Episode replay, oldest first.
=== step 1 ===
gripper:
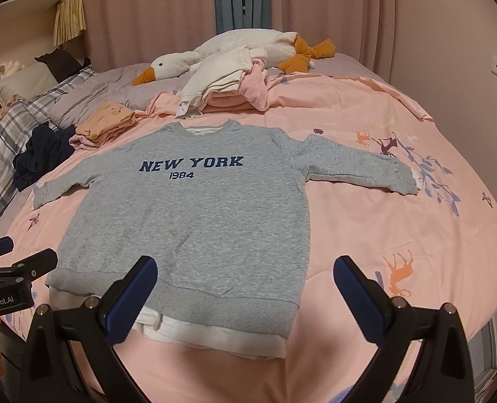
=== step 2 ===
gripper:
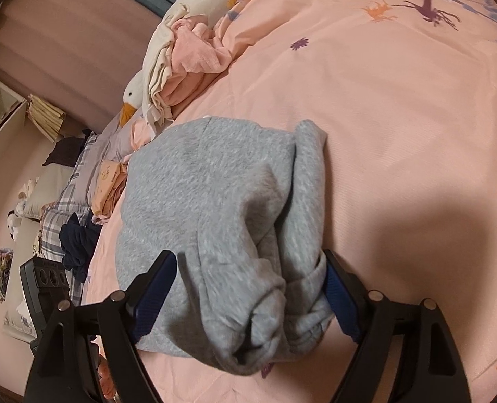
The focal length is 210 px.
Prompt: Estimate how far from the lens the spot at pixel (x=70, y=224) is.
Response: 0.547 m

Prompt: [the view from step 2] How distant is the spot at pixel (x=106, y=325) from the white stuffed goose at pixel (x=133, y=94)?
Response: 0.908 m

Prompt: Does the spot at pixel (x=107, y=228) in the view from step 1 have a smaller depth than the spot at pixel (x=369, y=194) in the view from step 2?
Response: No

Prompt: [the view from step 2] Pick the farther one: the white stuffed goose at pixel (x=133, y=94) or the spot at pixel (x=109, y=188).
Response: The white stuffed goose at pixel (x=133, y=94)

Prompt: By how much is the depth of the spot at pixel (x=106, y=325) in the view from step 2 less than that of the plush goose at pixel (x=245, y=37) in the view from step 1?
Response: 0.652 m

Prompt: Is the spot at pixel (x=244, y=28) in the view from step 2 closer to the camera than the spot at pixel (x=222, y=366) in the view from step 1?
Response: No

